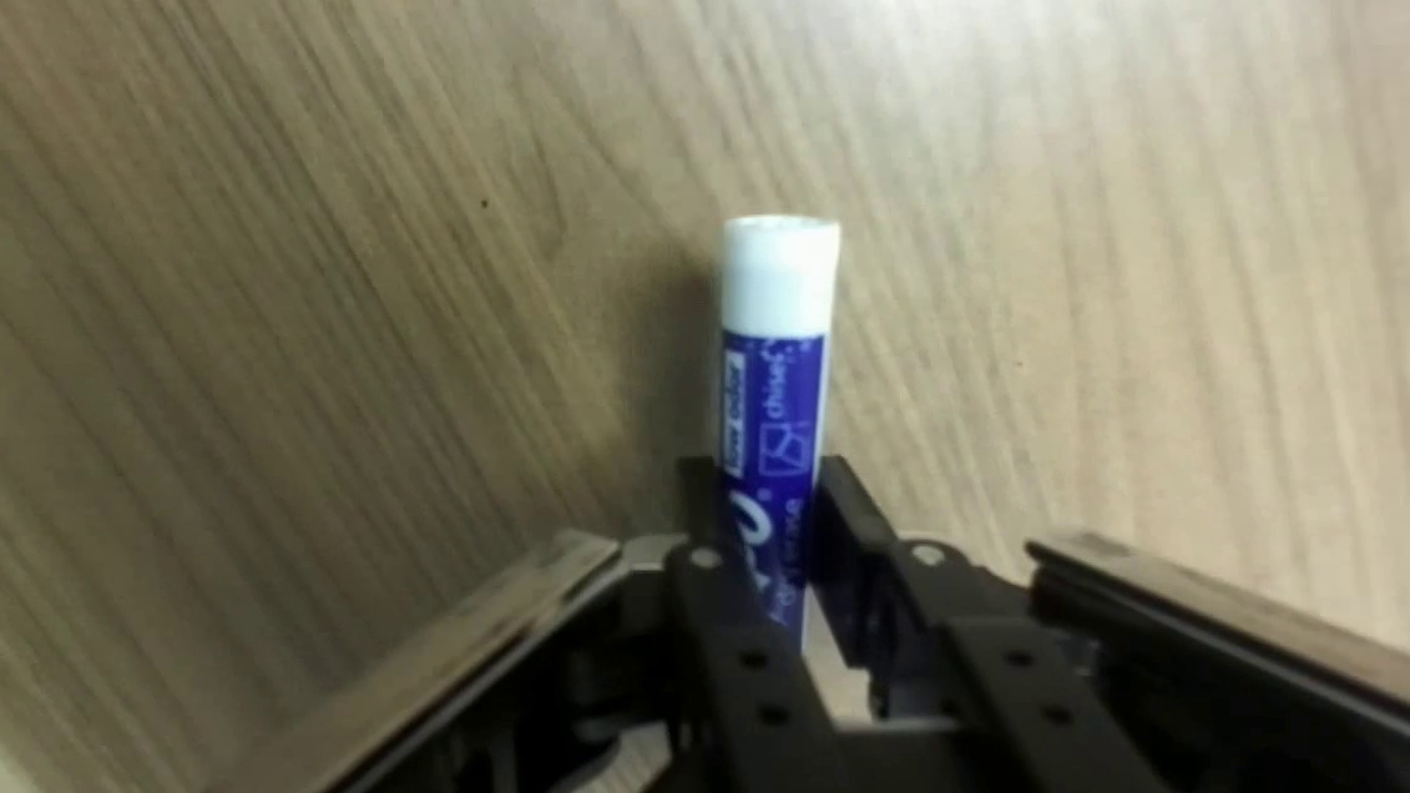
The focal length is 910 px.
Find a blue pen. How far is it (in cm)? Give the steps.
Position in the image: (778, 403)
Edge pixels: (722, 417), (822, 426)
Span in pixels = √((822 − 722)² + (426 − 417)²) = 100 px
Actual span ≈ 1.7 cm
Depth = focal length × actual span / span in pixels = 910 × 1.7 / 100 = 15.5 cm
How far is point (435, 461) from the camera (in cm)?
19.4
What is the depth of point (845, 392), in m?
0.188
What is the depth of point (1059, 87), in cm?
16.8
